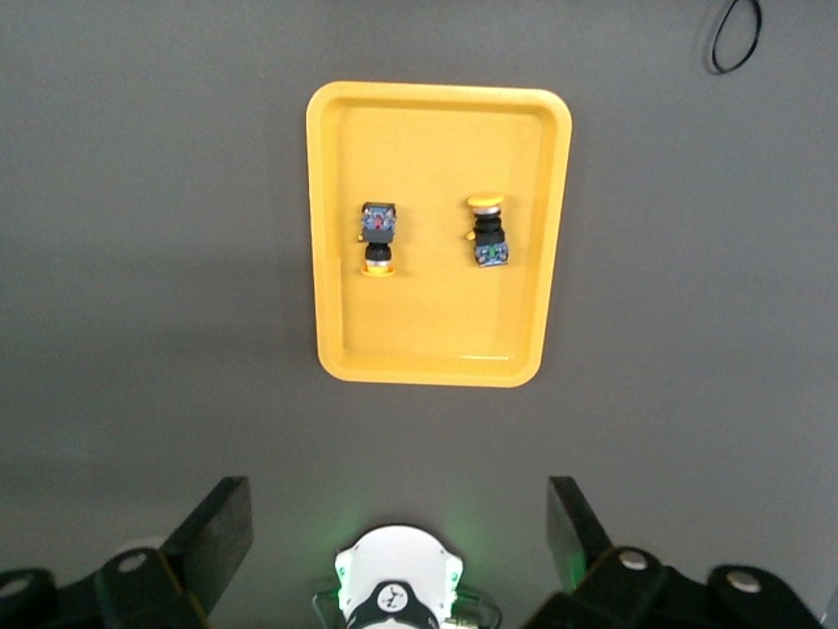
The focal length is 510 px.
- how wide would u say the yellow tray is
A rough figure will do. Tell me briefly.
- About 10 inches across.
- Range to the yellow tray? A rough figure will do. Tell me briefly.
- 21 inches or so.
